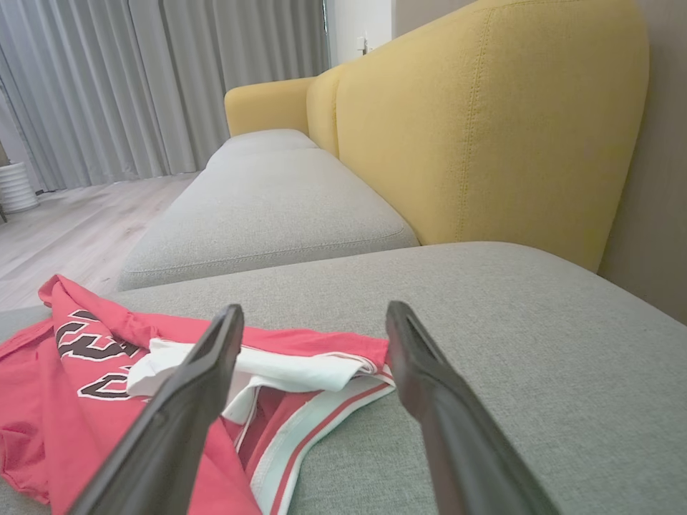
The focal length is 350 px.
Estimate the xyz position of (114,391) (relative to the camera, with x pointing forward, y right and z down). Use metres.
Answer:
(0.200, -0.143, 0.084)

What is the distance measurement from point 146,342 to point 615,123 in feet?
2.266

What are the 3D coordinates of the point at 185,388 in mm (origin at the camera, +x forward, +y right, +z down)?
(73, -35, 29)

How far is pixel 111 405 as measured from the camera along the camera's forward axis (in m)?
0.191

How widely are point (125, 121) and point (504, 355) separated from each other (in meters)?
3.915

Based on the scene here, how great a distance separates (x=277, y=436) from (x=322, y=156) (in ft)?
3.912

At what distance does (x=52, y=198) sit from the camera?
3009 millimetres

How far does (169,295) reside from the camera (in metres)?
0.389

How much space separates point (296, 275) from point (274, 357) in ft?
0.693

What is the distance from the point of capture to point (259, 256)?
59.5cm

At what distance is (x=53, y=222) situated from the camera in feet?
7.369

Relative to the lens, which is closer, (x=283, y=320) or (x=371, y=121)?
(x=283, y=320)

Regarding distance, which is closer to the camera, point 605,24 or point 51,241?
point 605,24

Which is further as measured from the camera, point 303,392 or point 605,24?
point 605,24

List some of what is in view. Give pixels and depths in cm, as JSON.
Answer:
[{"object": "yellow backrest", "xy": [481, 129], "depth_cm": 55.4}]

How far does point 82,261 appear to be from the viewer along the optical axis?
5.047 ft

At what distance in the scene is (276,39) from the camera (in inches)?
130.42

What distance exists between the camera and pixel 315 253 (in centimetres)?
60.9
